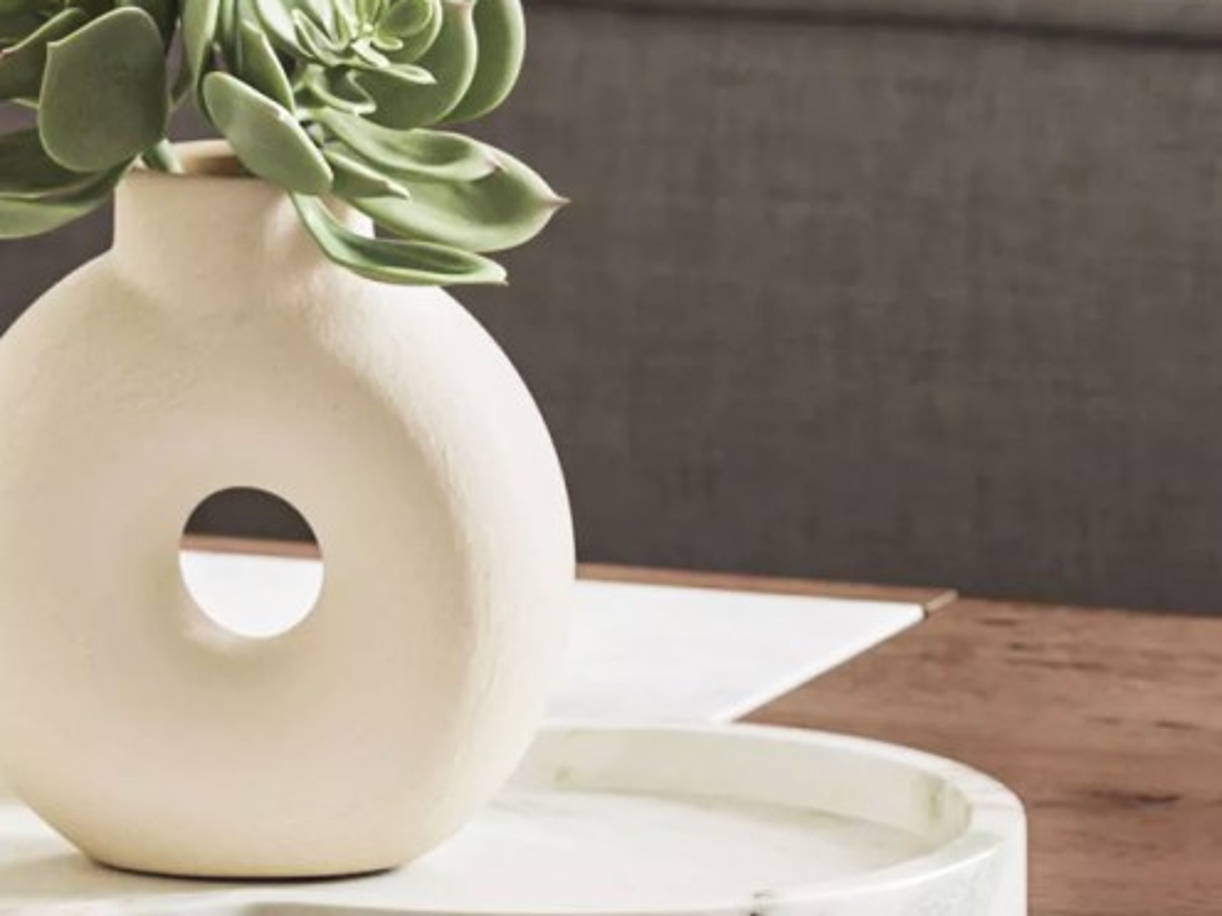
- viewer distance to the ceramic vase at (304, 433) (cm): 87.4
